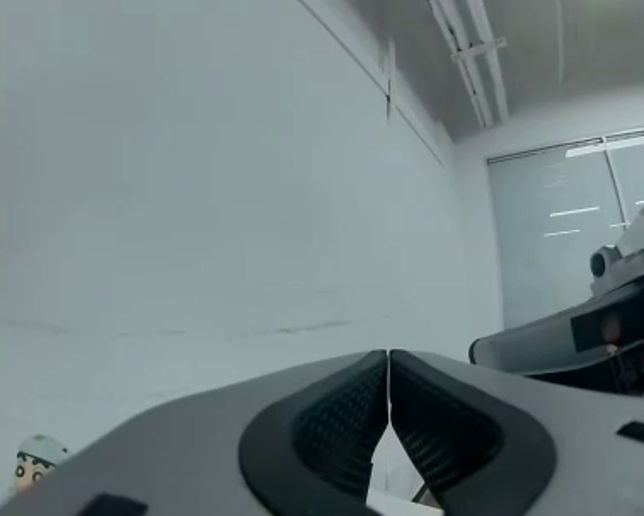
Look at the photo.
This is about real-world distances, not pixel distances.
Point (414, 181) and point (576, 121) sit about 182 centimeters from each other.
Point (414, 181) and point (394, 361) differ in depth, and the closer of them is point (394, 361).
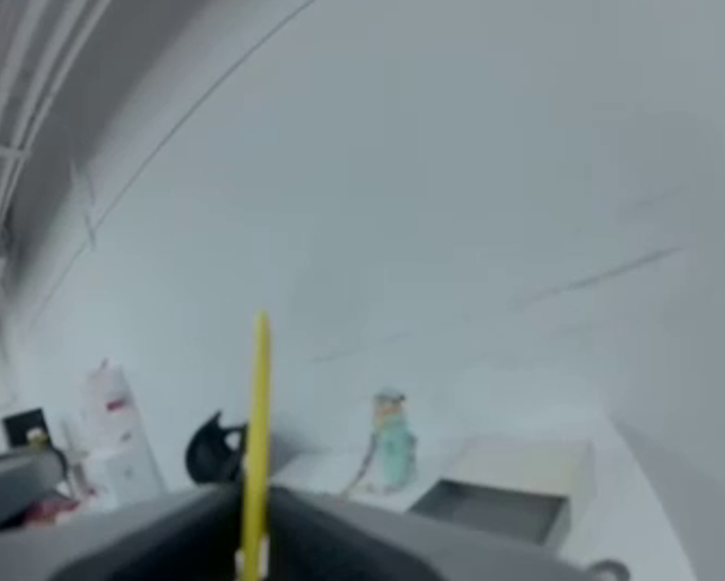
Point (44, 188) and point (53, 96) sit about 127 centimeters from each other.
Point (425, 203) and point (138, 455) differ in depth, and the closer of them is point (425, 203).
